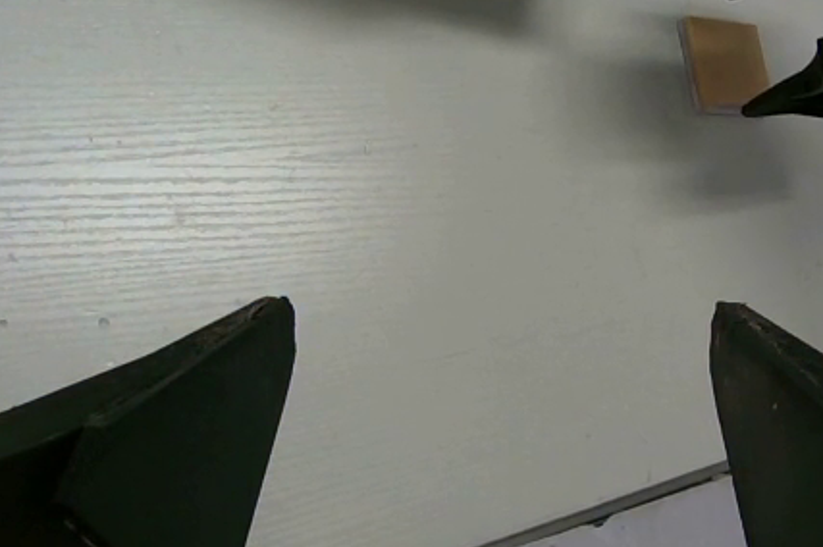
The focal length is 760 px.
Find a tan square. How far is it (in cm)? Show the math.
Position in the image: (725, 62)
Edges: (716, 19), (735, 111)
Span in pixels = sqrt((735 - 716)^2 + (111 - 19)^2) = 94 px
Real span: about 6.7 cm
Distance from the camera = focal length * real span / span in pixels = 760 * 6.7 / 94 = 54.2 cm
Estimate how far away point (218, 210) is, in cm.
34.0
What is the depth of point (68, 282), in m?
0.30
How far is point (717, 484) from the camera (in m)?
0.44
